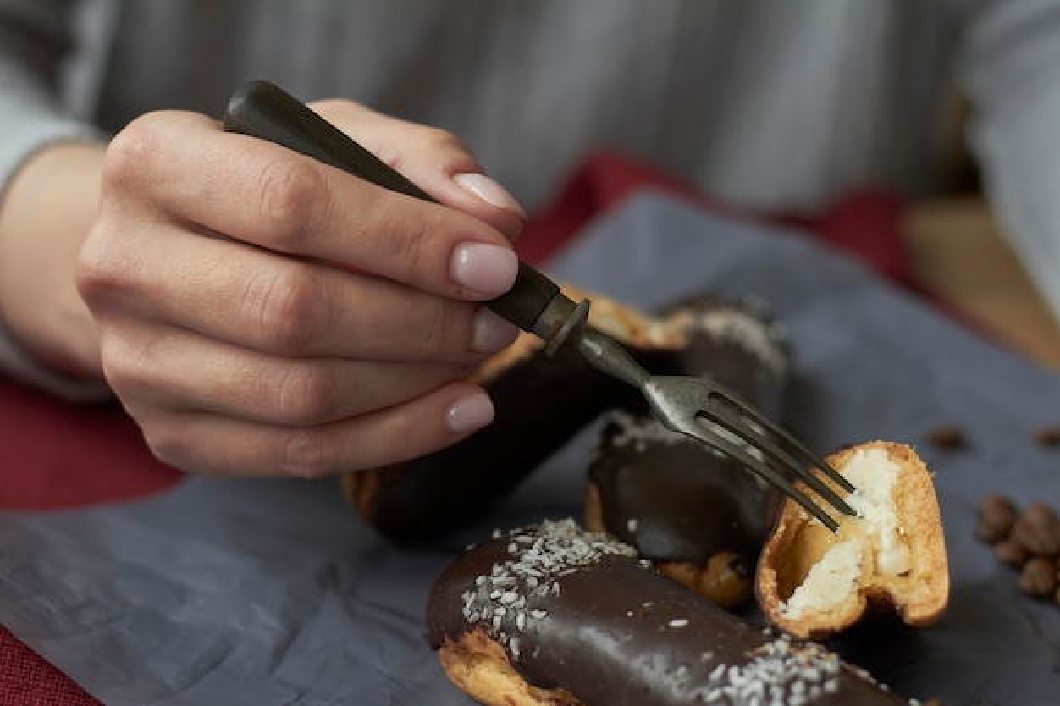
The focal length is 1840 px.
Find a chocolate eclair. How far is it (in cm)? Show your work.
Pixel: (517, 425)
Edge pixels: (375, 527), (686, 314)
Size in the image = sqrt((686 - 375)**2 + (527 - 314)**2) = 377 px
True size ~ 9.1 cm
Distance from the camera = focal length * true size / size in the image = 1840 * 9.1 / 377 = 44.4 cm
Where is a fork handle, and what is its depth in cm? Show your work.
Pixel: (361, 163)
Edge pixels: (239, 88), (571, 325)
Size in the image = sqrt((571 - 239)**2 + (325 - 88)**2) = 408 px
True size ~ 8.3 cm
Distance from the camera = focal length * true size / size in the image = 1840 * 8.3 / 408 = 37.4 cm
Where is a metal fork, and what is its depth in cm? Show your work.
Pixel: (569, 320)
Edge pixels: (239, 92), (849, 513)
Size in the image = sqrt((849 - 239)**2 + (513 - 92)**2) = 741 px
True size ~ 15.4 cm
Distance from the camera = focal length * true size / size in the image = 1840 * 15.4 / 741 = 38.2 cm
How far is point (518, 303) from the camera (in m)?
0.382
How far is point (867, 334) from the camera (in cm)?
57.8
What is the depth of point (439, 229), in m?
0.368
